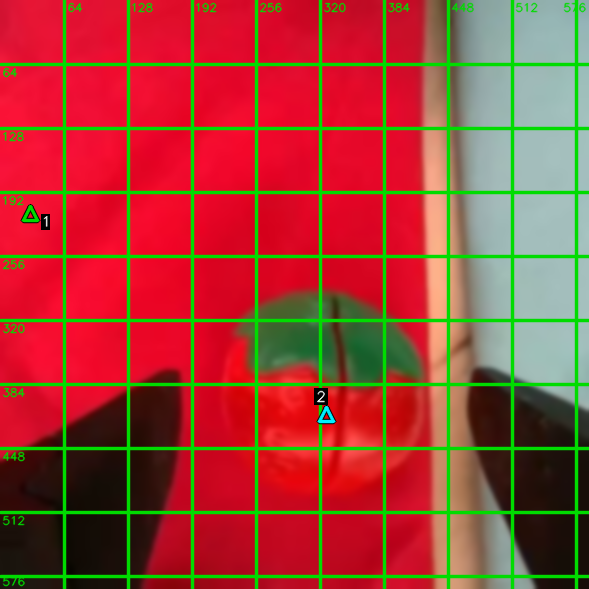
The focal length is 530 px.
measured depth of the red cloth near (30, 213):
141 mm
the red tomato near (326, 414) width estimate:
42 mm
